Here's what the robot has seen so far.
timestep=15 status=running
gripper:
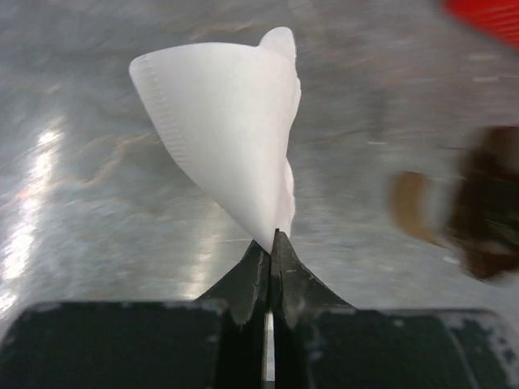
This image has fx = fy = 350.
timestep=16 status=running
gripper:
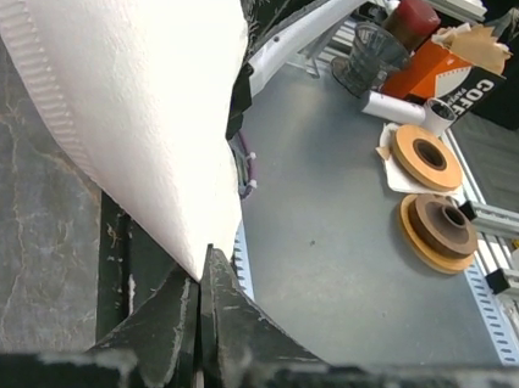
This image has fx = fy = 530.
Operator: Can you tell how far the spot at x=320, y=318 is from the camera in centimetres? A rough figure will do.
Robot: 55
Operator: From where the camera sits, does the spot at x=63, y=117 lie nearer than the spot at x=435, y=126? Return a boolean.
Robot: True
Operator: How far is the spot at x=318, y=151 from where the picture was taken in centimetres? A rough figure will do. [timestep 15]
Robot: 30
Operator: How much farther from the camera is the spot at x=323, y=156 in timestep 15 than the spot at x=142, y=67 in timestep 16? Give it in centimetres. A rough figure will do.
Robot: 21
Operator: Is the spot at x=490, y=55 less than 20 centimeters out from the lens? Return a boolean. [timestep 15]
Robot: False
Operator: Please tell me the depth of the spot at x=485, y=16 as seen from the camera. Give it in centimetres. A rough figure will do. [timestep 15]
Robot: 31
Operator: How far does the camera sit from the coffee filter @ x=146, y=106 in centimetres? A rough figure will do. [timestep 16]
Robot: 10
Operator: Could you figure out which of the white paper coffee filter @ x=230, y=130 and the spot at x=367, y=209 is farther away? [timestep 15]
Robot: spot at x=367, y=209
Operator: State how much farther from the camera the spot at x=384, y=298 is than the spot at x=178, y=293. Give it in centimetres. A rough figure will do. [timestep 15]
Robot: 8
